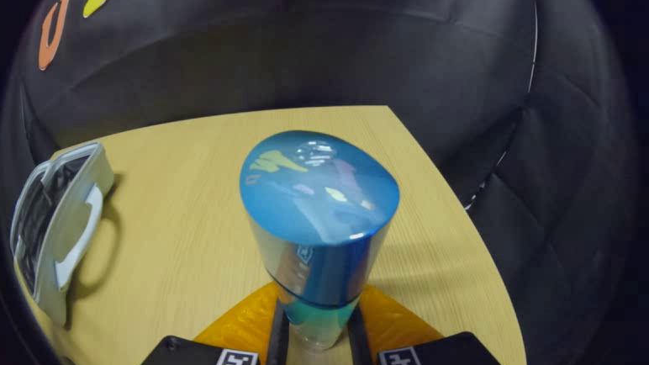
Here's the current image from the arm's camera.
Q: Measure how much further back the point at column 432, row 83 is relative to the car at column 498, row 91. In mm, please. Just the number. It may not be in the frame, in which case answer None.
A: None
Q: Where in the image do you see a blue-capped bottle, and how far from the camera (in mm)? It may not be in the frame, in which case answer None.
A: column 319, row 224, 61 mm
